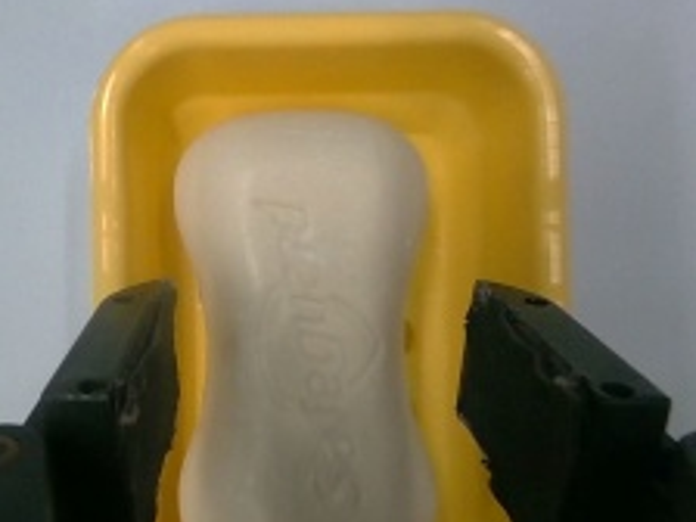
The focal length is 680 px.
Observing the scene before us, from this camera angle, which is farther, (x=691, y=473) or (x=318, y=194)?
(x=318, y=194)

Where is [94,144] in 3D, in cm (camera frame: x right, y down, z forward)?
(-5.1, -2.3, 13.1)

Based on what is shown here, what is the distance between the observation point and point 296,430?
0.123 metres

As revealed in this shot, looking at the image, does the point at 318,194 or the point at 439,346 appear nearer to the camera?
the point at 318,194

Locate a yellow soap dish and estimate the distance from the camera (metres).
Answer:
(125,132), 0.134 metres

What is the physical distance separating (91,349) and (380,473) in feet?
0.215

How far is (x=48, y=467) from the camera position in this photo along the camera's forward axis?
0.063 meters

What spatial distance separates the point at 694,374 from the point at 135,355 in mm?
150

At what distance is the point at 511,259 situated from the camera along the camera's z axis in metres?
0.146

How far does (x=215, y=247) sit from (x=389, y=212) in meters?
0.033

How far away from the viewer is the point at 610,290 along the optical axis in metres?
0.178

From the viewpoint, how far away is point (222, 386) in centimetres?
12.5

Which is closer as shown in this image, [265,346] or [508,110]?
[265,346]

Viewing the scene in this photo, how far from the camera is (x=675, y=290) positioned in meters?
0.181

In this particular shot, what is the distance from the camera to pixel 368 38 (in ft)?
0.453

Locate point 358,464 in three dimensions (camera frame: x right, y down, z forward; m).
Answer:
(0.002, 0.038, 0.124)

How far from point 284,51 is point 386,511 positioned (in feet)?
0.302

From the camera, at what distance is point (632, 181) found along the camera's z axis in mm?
181
